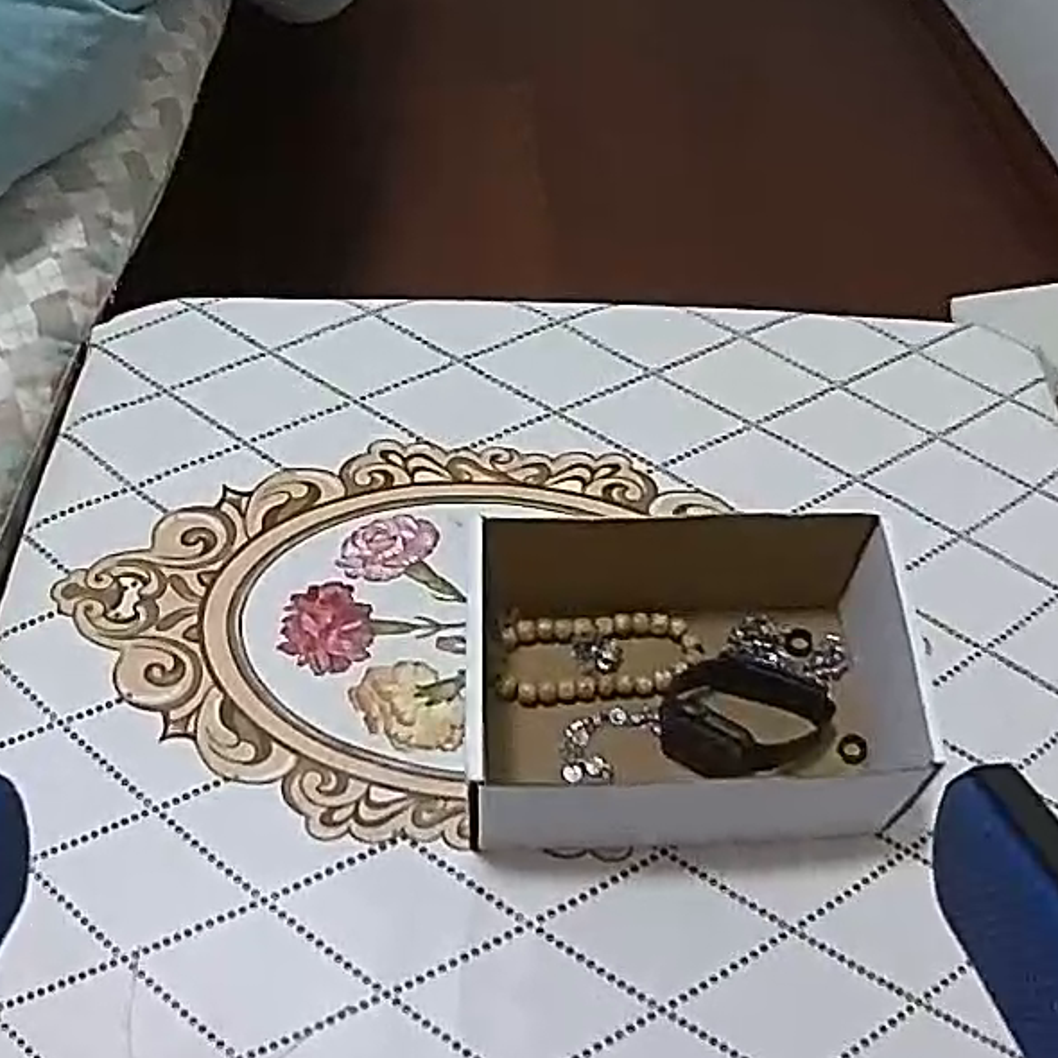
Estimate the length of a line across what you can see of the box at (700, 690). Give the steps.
Real size ≈ 13.6 cm
Opposite edges: (699, 515), (701, 843)
Size in pixels = √((701 − 699)² + (843 − 515)²) = 328 px
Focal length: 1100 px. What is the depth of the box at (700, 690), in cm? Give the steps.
Distance from the camera = focal length × real size / size in pixels = 1100 × 13.6 / 328 = 45.6 cm
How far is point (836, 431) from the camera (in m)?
0.574
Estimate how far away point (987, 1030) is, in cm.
36.7
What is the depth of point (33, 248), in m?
0.649
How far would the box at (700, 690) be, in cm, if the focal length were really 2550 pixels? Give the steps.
Distance from the camera = focal length × real size / size in pixels = 2550 × 13.6 / 328 = 105.7 cm
